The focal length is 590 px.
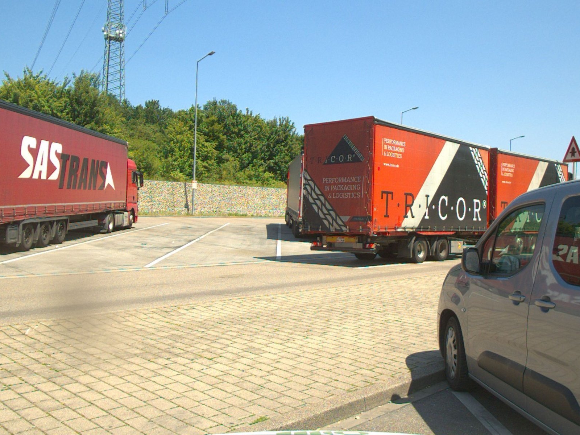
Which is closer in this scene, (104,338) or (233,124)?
(104,338)

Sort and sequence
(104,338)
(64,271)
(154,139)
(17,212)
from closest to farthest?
(104,338) → (64,271) → (17,212) → (154,139)

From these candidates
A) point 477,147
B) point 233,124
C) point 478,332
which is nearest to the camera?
point 478,332

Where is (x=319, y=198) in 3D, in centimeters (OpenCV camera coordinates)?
(85, -52, 1722)

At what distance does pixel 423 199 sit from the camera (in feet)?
60.6

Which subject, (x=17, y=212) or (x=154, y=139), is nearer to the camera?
(x=17, y=212)

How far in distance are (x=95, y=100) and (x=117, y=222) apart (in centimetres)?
2100

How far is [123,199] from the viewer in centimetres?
2739

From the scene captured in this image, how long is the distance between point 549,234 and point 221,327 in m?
4.19

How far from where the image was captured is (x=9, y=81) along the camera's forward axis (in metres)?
43.8

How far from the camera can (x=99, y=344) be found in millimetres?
5980

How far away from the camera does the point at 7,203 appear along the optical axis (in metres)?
16.1

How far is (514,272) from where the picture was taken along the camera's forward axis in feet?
14.4

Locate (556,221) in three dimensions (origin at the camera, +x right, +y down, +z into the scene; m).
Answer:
(1.71, 0.03, 3.75)

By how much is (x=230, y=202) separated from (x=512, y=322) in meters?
48.0

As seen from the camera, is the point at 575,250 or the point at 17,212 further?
the point at 17,212

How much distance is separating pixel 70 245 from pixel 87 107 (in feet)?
88.8

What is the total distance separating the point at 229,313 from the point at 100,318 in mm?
1683

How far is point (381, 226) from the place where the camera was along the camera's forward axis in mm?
16634

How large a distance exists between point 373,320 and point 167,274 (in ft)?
23.3

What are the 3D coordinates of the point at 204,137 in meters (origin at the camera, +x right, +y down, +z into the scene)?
(-7.67, -6.86, 52.65)

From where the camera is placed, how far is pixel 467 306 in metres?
5.06

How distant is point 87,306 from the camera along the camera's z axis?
8.76 meters
